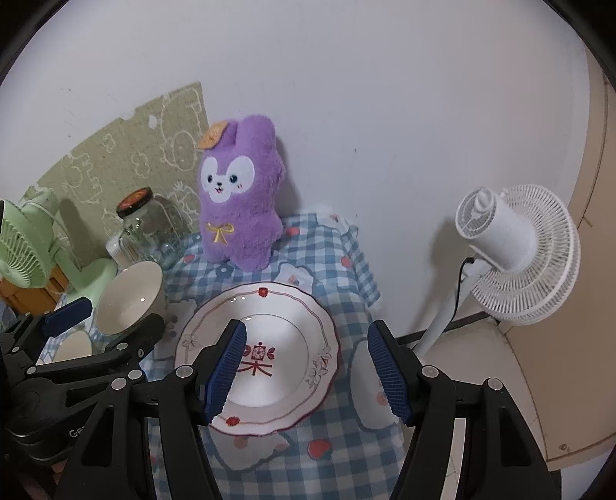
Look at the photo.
- deeper object, the surface at (466, 363) vs the surface at (263, 311): the surface at (466, 363)
- the surface at (413, 112) camera range: 31 cm
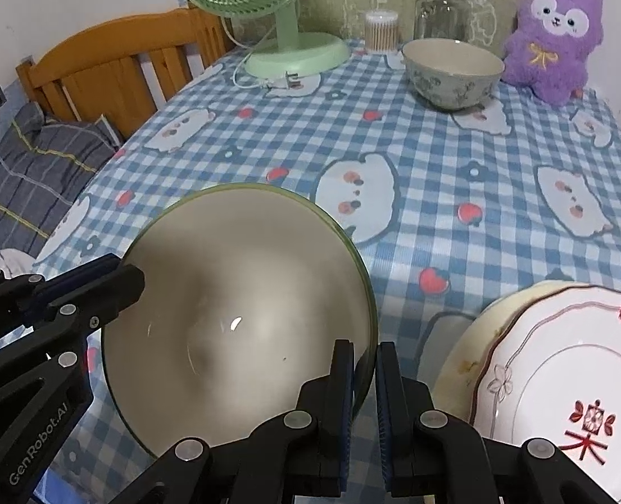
- deeper object, the surface at (578, 394) vs the surface at (397, 176): the surface at (397, 176)
- the surface at (535, 198) camera range: 28 cm
